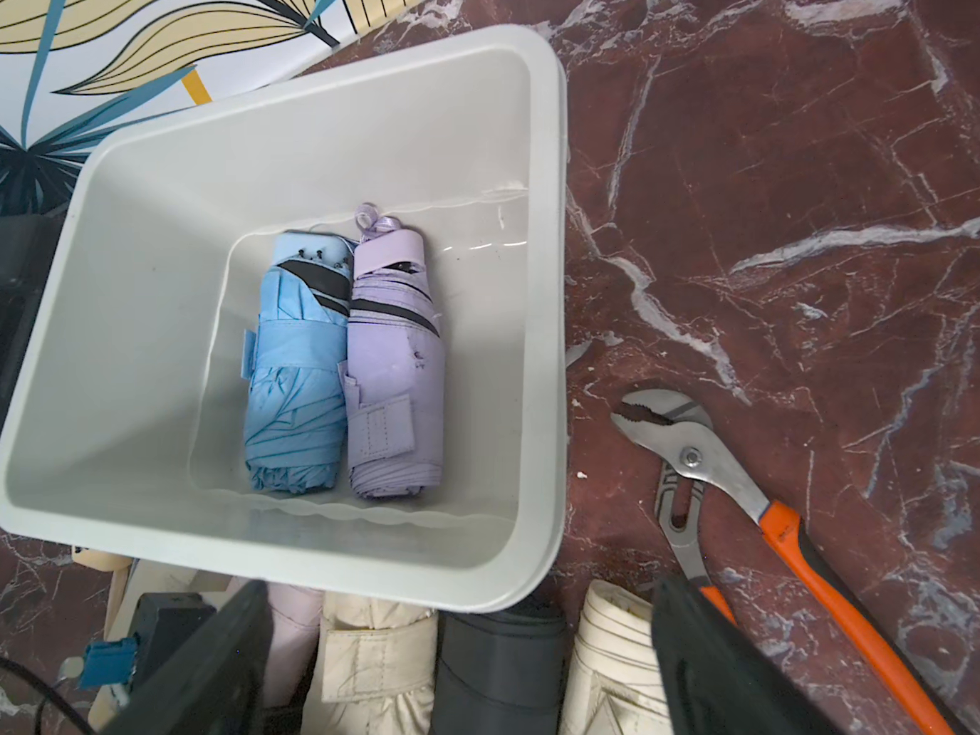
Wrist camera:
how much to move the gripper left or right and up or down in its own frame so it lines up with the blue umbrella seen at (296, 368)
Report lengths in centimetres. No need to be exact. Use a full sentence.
The sideways and vertical offset from the gripper's axis to the blue umbrella seen at (296, 368) is 11 cm to the left and 7 cm down.

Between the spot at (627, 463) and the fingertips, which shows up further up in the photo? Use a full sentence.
In the photo, the spot at (627, 463) appears further up.

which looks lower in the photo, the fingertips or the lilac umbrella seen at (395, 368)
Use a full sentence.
In the photo, the fingertips appear lower than the lilac umbrella seen at (395, 368).

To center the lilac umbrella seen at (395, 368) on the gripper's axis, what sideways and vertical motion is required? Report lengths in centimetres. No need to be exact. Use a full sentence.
Aligning the claw with the lilac umbrella seen at (395, 368) in the gripper frame takes 4 cm to the left and 6 cm down.

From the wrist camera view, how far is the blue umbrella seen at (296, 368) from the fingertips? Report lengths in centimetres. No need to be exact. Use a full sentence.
The blue umbrella seen at (296, 368) lies roughly 25 cm from the fingertips.

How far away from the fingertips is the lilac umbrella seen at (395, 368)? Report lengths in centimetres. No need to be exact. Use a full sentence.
The gap between the jaw tips and the lilac umbrella seen at (395, 368) is about 21 cm.

